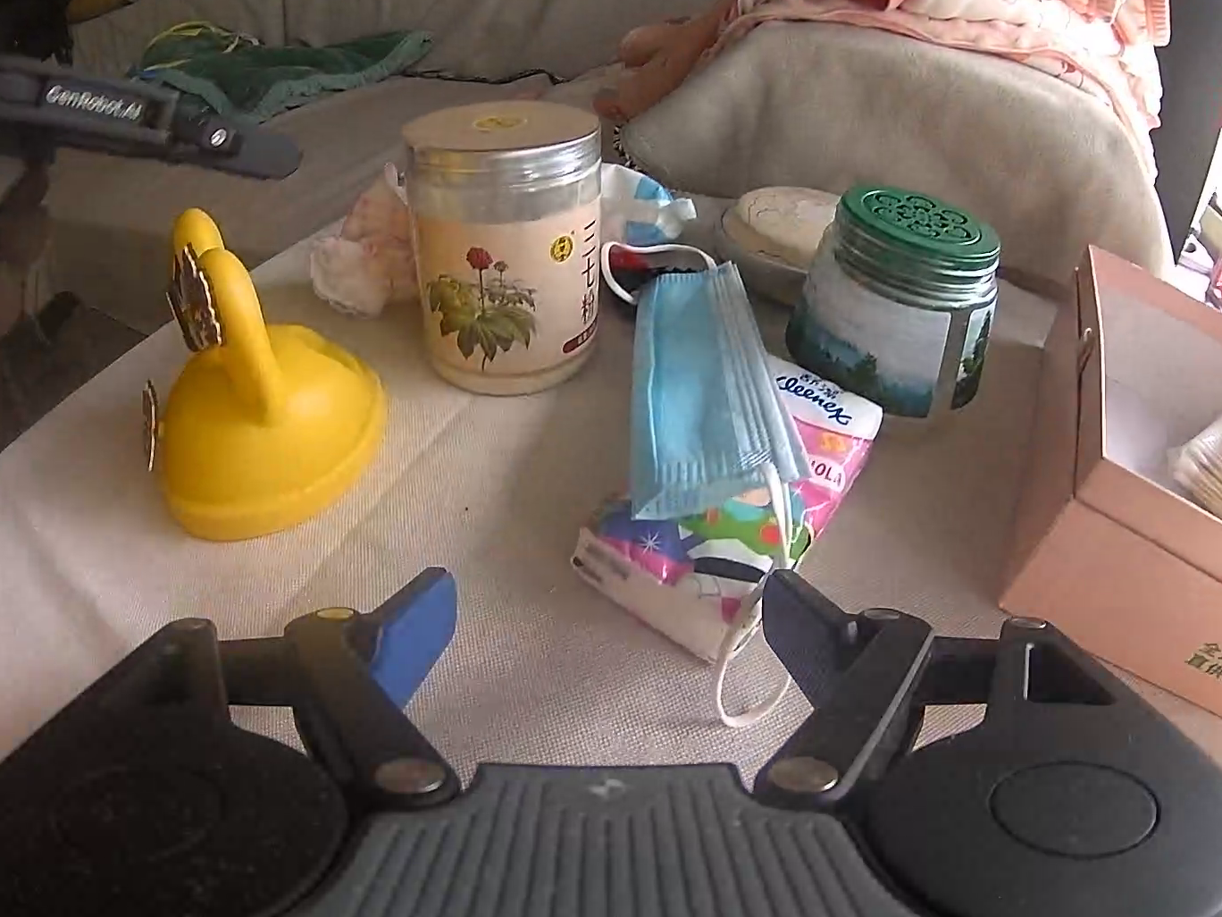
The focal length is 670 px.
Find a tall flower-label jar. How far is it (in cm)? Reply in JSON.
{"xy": [510, 250], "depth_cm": 22.5}
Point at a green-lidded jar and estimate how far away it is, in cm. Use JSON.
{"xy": [903, 304], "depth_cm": 21.4}
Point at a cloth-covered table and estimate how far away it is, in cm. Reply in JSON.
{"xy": [510, 465], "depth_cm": 23.5}
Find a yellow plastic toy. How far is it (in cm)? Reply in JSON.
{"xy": [260, 402], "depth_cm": 18.4}
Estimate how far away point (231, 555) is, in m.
0.20
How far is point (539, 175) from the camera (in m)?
0.21
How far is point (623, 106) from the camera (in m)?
0.49
